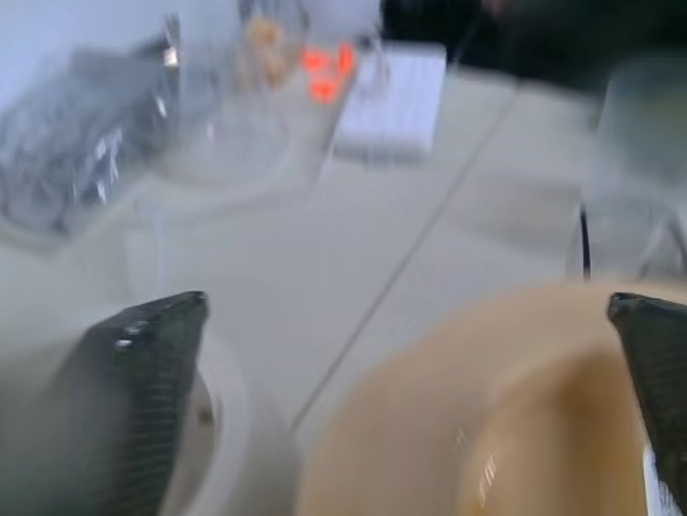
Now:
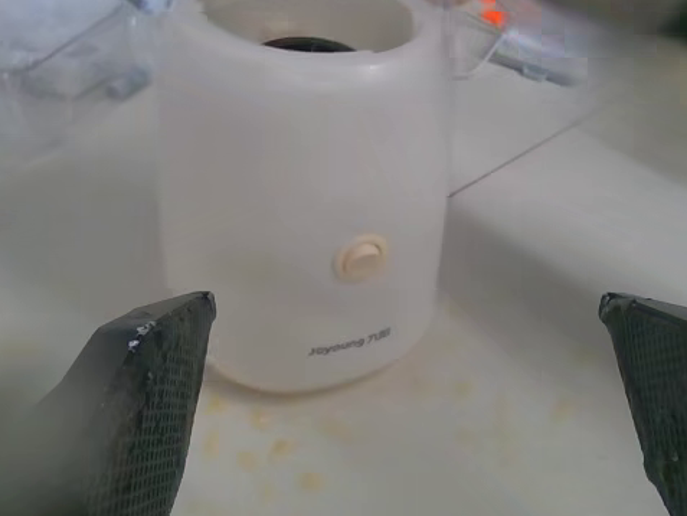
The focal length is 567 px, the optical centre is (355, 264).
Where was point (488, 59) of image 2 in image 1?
[332, 154]
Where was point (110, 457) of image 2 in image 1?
on the gripper
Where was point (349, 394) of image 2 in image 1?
out of view
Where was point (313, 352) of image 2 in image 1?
out of view
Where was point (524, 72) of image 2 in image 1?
[370, 162]
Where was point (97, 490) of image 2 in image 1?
on the gripper
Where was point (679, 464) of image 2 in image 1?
on the gripper
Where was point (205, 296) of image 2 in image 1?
on the gripper
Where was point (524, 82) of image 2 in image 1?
[374, 174]
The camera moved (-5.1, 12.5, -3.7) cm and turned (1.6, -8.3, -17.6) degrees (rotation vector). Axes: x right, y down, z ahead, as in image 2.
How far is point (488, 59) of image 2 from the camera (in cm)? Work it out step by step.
Same point in image 1: (332, 154)
Lens distortion: small
Without the rotation = (332, 154) rotated by (-1.6, 8.3, 17.6) degrees = (445, 180)
Parallax in y = 180 - 59 = 121 px
Pixels from centre = 180 - 264 = -84 px
Depth = (focal length * move down - pixels from centre * move ahead) / parallax = (567 * 12.5 - (-84) * (-3.7)) / 121 = (7087.5 - 310.8) / 121 = 6776.7 / 121 = 56.0 cm
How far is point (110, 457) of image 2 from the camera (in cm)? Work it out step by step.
Same point in image 1: it moves with the camera, so can't triangulate
Estimated depth: about 6.0 cm
